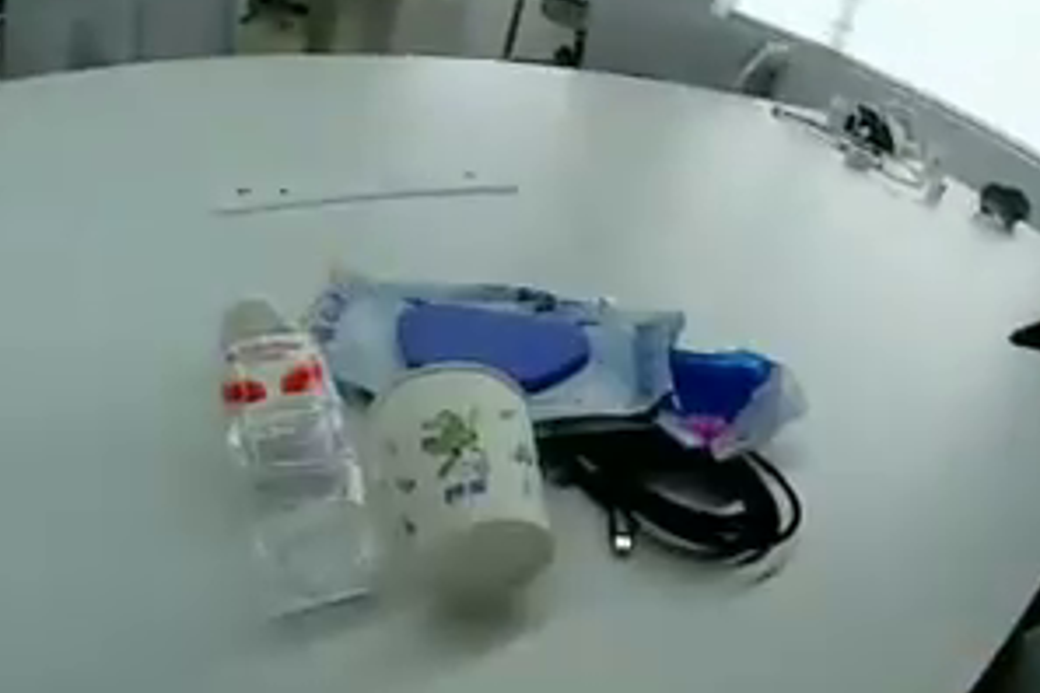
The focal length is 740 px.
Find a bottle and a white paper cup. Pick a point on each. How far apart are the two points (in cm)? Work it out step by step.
Bottle: at (292, 449), depth ≈ 27.3 cm
White paper cup: at (456, 453), depth ≈ 28.4 cm
Difference across the image ≈ 6.4 cm
Depth difference = 28.4 - 27.3 = 1.1 cm
Distance = √(difference across the image² + depth difference²) = √(6.4² + 1.1²) = 6.5 cm
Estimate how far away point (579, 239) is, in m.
0.622
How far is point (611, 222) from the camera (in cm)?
67.4
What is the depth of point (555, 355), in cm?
40.2
